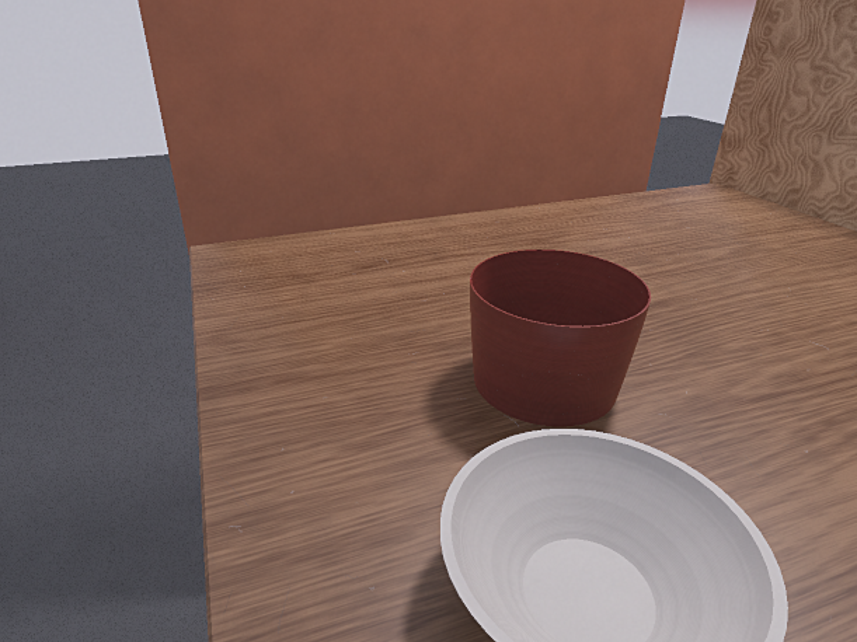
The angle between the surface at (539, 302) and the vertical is 6 deg.
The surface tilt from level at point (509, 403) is 83 deg.
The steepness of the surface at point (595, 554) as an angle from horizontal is 0 deg.
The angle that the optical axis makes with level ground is 30 deg.
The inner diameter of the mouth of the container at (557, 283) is 4 inches.
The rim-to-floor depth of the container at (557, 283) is 3 inches.
